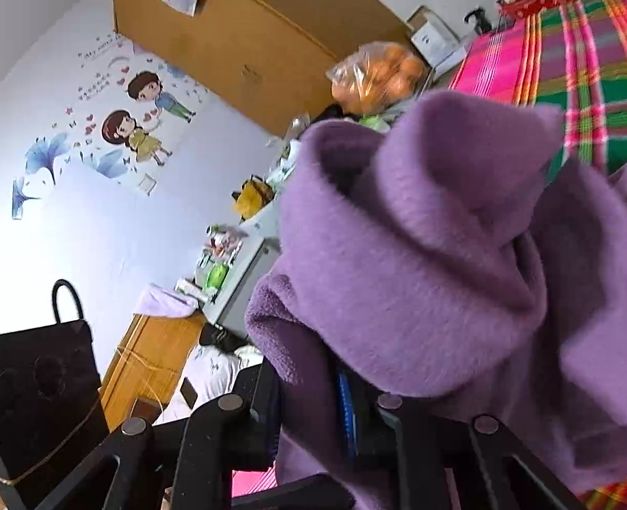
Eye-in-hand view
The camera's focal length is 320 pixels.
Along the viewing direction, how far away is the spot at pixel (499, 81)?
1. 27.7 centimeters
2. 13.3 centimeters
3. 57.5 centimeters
1.
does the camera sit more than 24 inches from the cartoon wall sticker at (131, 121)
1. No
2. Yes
2.
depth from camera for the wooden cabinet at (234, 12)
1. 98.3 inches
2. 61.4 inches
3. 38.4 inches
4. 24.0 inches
3.
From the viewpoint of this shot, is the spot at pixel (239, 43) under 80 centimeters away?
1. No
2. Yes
1.
